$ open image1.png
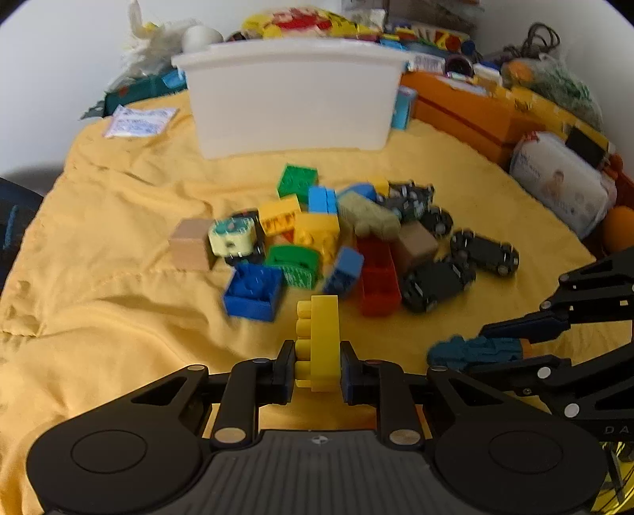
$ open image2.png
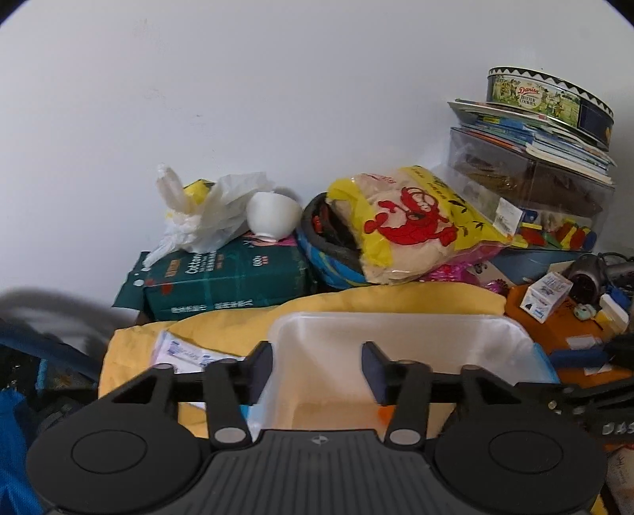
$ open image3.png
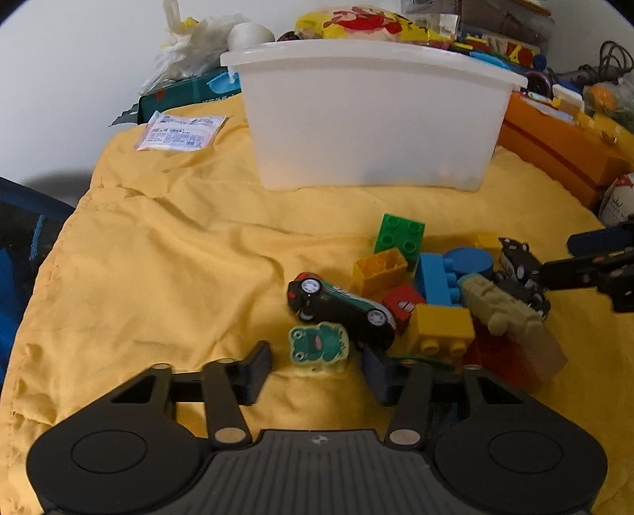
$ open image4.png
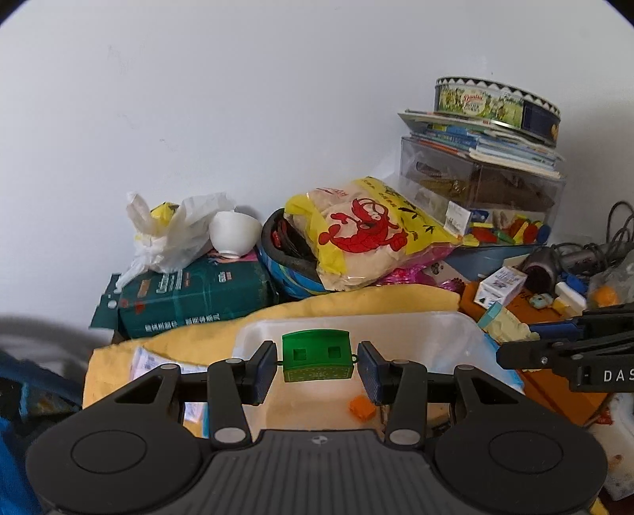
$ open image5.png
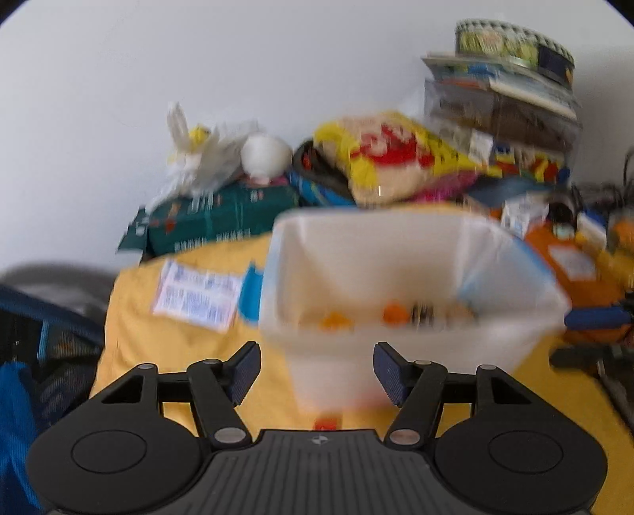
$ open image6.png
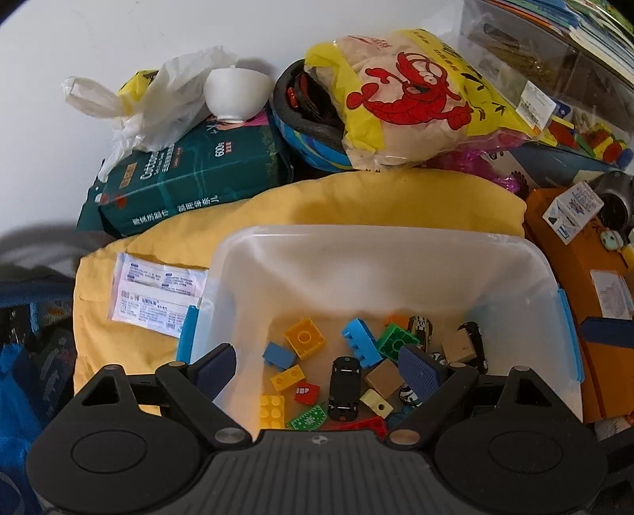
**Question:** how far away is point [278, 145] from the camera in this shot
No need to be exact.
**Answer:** 349 millimeters.

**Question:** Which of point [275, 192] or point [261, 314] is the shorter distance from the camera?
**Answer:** Point [261, 314].

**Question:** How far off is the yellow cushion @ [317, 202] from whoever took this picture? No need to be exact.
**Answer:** 325 millimeters.

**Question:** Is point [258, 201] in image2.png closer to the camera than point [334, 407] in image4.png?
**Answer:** No.

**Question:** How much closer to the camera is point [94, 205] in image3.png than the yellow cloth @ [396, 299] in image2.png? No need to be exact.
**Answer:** 159 millimeters.

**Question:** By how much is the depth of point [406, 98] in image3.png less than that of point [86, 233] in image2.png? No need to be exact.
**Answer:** 309 millimeters.

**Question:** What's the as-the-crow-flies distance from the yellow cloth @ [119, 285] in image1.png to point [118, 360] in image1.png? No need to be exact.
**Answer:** 69 millimeters.

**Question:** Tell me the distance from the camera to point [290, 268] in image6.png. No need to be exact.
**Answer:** 246 millimeters.

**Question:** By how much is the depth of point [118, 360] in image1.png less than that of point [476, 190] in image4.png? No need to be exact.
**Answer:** 264 millimeters.

